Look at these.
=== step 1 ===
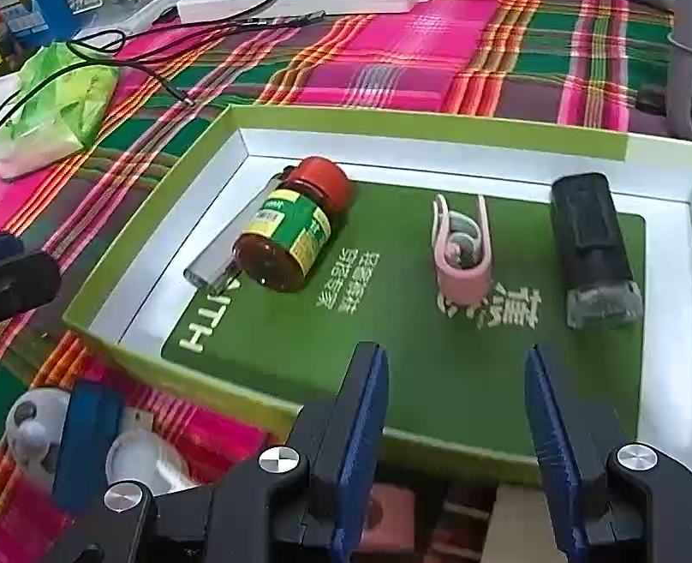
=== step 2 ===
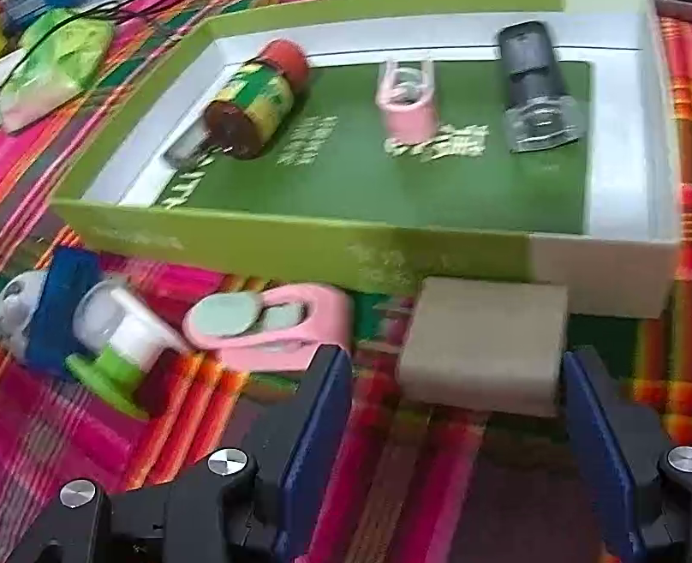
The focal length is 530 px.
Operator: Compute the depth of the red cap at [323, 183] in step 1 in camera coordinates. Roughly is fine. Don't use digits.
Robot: twenty-two centimetres
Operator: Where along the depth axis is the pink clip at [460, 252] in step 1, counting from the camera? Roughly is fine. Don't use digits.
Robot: twenty centimetres
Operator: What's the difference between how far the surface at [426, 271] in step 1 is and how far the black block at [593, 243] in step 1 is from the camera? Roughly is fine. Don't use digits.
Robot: four centimetres
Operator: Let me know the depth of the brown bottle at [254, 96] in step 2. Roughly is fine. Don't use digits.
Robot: twenty-one centimetres
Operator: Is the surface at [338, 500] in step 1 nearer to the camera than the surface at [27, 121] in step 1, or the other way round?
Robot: the surface at [338, 500] in step 1
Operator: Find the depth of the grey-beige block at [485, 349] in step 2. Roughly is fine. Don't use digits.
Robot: twelve centimetres
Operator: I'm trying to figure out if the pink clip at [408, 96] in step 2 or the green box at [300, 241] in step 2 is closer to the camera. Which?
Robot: the green box
